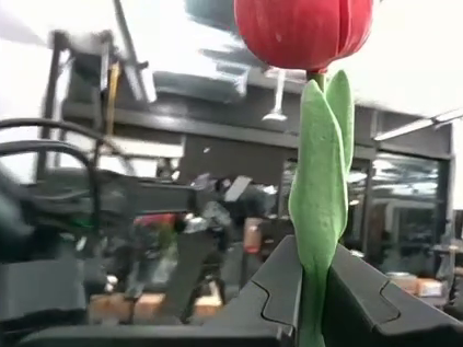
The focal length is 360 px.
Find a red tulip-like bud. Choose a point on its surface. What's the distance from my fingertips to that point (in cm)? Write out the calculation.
Where the fingertips would meet: pixel (314, 254), depth ≈ 10.9 cm
Red tulip-like bud: pixel (300, 33), depth ≈ 9.0 cm
Forward = object depth − fingertip depth = 9.0 − 10.9 = -1.9 cm
Right of the fingertips ≈ -0.5 cm
Down from the fingertips ≈ -5.9 cm
Total distance = √(forward² + right² + down²) = √((-1.9)² + (-0.5)² + (-5.9)²) = 6.2 cm
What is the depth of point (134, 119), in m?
4.329
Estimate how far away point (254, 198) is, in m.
4.677
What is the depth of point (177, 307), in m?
0.492
